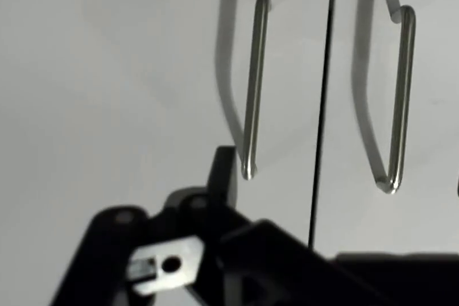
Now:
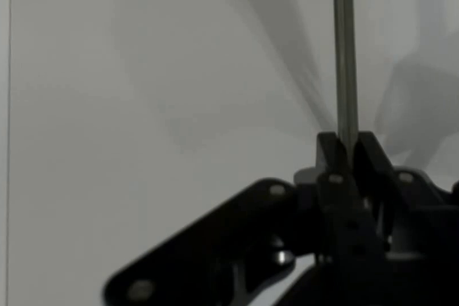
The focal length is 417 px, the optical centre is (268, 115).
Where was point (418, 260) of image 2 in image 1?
on the gripper
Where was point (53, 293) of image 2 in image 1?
out of view
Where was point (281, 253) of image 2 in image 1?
on the gripper
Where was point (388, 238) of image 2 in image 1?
on the gripper
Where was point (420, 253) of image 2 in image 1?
on the gripper
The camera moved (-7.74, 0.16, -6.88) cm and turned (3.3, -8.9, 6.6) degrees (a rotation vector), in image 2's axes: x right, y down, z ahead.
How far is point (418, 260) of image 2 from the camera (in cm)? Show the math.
In image 1: it moves with the camera, so can't triangulate
Depth ≈ 9.5 cm
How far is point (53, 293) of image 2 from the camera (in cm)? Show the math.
In image 1: out of view, so can't triangulate
Depth ≈ 35.5 cm
